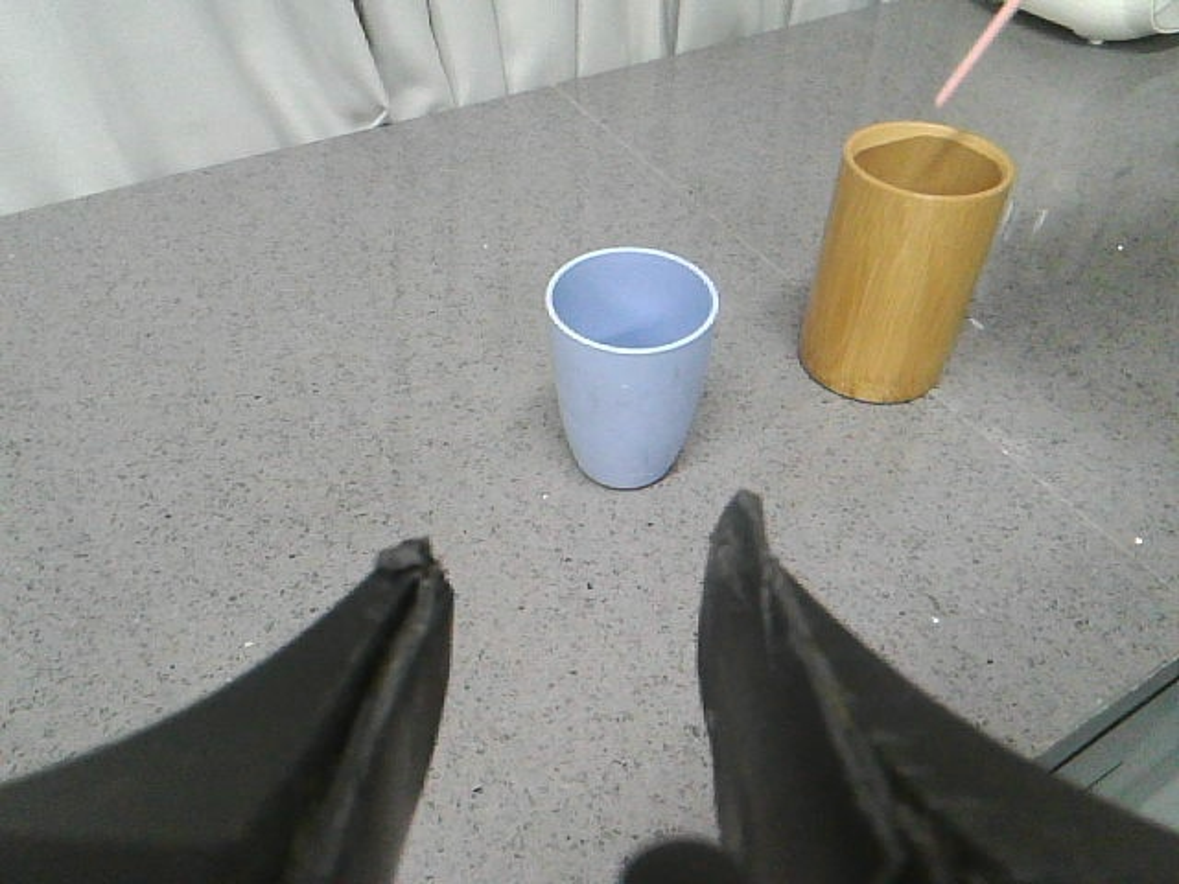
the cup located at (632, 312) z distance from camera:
45.5cm
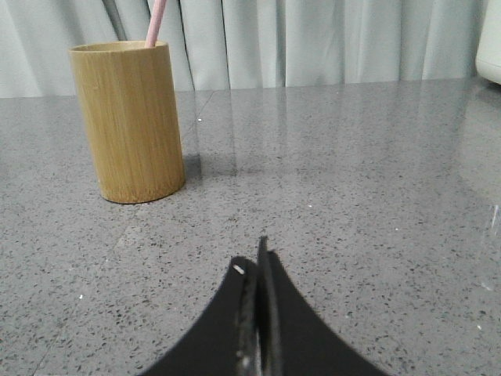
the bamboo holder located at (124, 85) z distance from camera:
30.2cm
